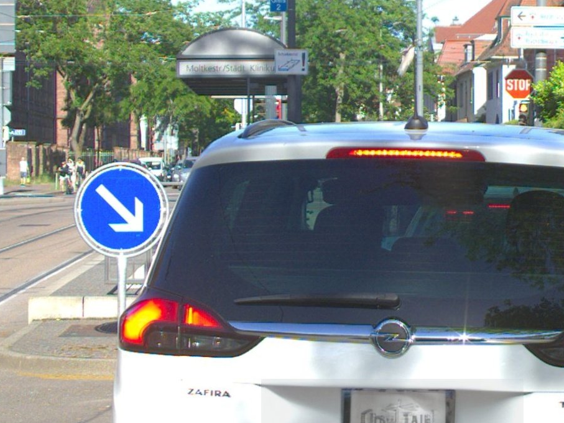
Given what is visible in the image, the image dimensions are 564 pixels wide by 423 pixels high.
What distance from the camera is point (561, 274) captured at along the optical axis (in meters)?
5.85

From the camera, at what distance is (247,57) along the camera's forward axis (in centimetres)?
3145

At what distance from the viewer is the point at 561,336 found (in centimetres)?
580

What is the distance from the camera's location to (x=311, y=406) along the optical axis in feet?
19.4

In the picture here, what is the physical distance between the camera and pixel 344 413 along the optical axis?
19.2 feet
